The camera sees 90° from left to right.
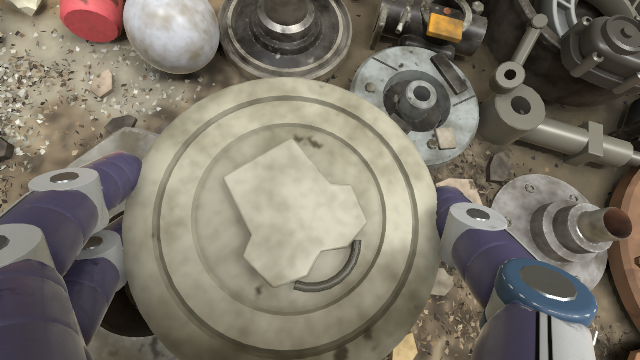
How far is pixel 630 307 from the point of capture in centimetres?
22.1

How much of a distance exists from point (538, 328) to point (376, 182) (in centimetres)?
6.6

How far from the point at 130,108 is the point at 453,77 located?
0.242 meters

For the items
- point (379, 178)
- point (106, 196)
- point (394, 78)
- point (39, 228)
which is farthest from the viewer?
point (394, 78)

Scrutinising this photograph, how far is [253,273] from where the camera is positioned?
0.104 meters

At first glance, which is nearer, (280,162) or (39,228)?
(39,228)

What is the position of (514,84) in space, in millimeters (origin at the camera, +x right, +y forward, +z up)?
(135, 221, 66)

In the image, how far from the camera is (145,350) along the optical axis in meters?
0.154

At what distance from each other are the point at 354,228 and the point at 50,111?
246mm

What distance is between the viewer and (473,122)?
0.771 feet

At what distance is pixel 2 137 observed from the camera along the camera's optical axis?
0.721 feet

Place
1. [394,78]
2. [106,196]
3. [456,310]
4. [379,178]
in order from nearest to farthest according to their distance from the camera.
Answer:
[106,196] → [379,178] → [456,310] → [394,78]

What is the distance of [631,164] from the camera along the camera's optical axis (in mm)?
250

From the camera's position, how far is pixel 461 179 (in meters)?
0.239

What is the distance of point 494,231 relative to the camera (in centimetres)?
10.0

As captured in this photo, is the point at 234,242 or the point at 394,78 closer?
the point at 234,242

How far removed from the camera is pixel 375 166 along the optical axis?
0.120 metres

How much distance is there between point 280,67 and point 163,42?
0.270ft

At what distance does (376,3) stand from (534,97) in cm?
15.4

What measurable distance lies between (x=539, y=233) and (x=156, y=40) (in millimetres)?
283

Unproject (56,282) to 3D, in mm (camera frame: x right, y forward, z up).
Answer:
(-50, 61, -20)

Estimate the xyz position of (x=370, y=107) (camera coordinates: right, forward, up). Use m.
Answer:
(0.021, 0.130, 0.030)

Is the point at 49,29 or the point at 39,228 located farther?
the point at 49,29
